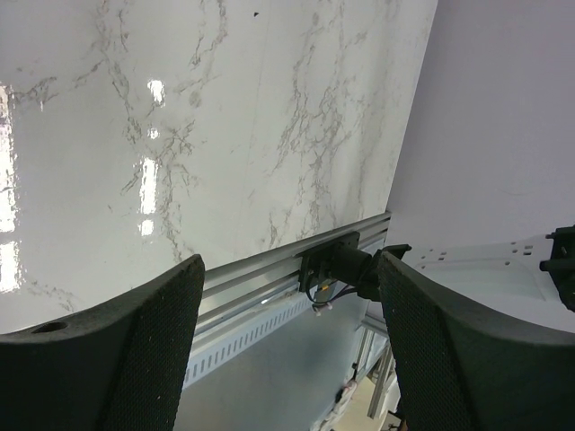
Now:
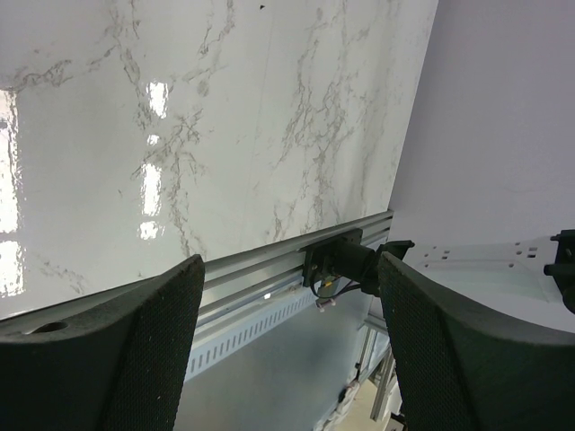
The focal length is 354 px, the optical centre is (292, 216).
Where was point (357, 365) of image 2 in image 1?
[354, 365]
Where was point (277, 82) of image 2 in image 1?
[272, 89]
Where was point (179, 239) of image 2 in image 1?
[171, 251]
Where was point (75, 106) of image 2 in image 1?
[61, 123]
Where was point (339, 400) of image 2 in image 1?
[336, 401]
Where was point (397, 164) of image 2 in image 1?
[395, 166]
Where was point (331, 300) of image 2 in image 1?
[327, 304]
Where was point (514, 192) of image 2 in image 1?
[512, 195]
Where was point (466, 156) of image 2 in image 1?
[465, 158]
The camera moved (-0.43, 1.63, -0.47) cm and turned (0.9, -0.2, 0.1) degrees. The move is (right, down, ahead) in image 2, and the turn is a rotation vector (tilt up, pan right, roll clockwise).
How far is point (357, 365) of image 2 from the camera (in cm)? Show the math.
In image 1: (354, 365)
Lens distortion: small
Corrected for the turn = (354, 365) rotated by (-0.9, 0.2, -0.1) degrees = (356, 372)
Parallax in y = 372 - 365 = 7 px, too small to triangulate
Estimated depth: about 101.0 cm
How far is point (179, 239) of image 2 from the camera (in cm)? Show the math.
In image 1: (171, 251)
Lens distortion: small
Corrected for the turn = (171, 251) rotated by (-0.9, 0.2, -0.1) degrees = (172, 257)
Parallax in y = 257 - 239 = 18 px
Pixels from centre = 257 - 216 = 41 px
Depth = (focal length * move down - pixels from centre * move ahead) / parallax = (354 * 1.63 - 41 * (-0.47)) / 18 = (577.02 - (-19.27)) / 18 = 596.29 / 18 = 33.1 cm
